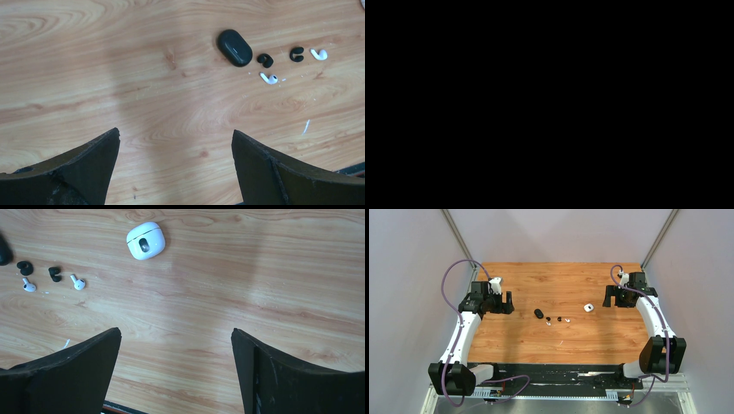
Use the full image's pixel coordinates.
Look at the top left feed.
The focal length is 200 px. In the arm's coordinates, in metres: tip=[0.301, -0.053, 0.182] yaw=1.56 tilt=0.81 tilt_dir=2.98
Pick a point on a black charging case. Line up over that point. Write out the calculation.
Black charging case: pixel (234, 47)
Going straight down, the gripper lands at: (158, 111)
Offset right in the picture ~ 0.115 m
Offset up in the picture ~ 0.103 m
Picture right, in the arm's axes = (cos(yaw), sin(yaw)) = (cos(1.56), sin(1.56)) = (0.011, 1.000)
Picture up, in the arm's axes = (-sin(yaw), cos(yaw)) = (-1.000, 0.011)
Move = offset right * picture right + offset up * picture up = 0.115 * (0.011, 1.000) + 0.103 * (-1.000, 0.011) = (-0.102, 0.116) m
Target = tip + move = (0.301, -0.053) + (-0.102, 0.116) = (0.199, 0.063) m
Distance to move = sqrt((-0.102)**2 + 0.116**2) = 0.154 m
Lined up already (within 0.02 m)? 0.154 >= 0.02, so no
